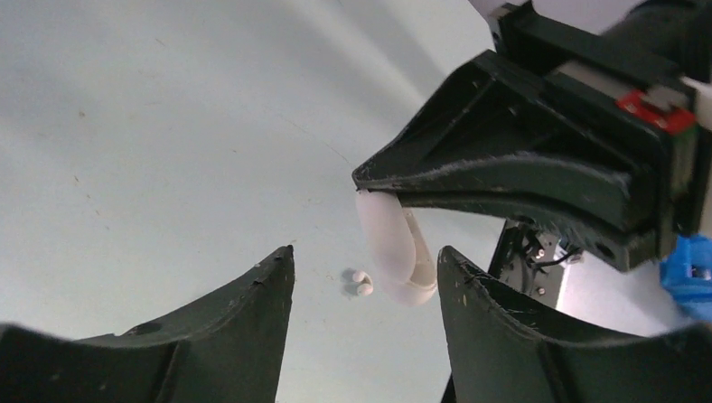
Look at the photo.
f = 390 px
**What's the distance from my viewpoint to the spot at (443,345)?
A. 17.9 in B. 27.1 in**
A

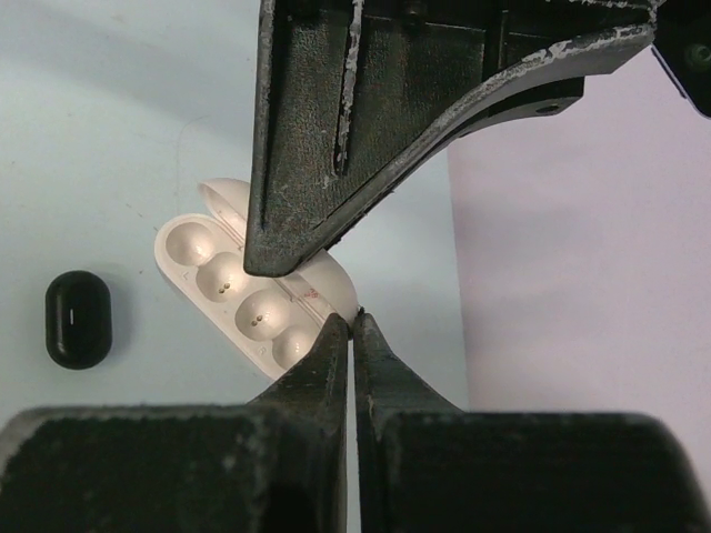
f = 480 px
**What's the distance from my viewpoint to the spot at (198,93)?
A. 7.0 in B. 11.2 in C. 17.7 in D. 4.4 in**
C

